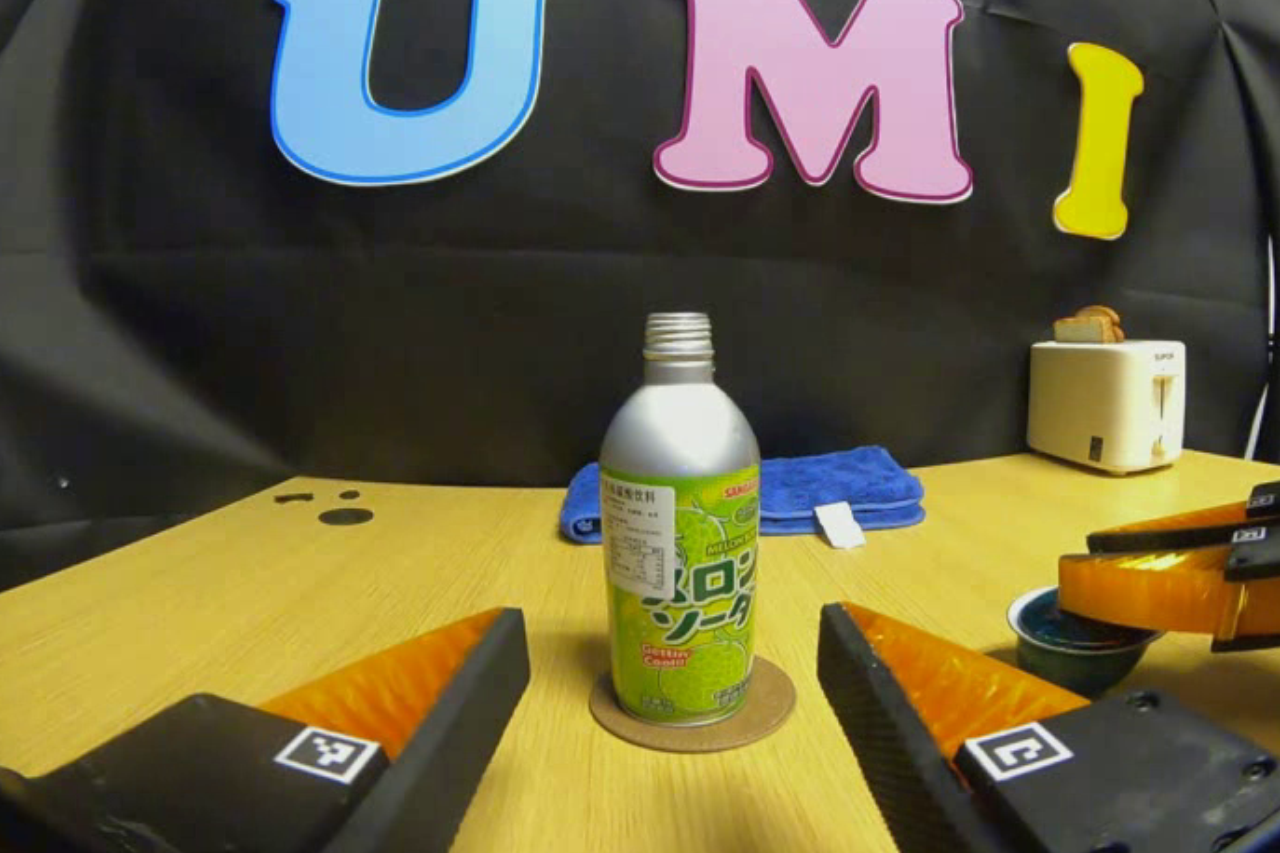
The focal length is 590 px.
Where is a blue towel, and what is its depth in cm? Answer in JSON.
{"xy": [826, 477], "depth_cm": 55.1}
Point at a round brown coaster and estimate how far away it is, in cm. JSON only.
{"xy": [768, 706], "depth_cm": 22.8}
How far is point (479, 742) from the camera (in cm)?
9.4
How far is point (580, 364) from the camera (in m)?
0.576
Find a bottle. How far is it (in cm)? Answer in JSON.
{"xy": [677, 455], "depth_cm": 19.7}
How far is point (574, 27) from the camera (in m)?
0.508
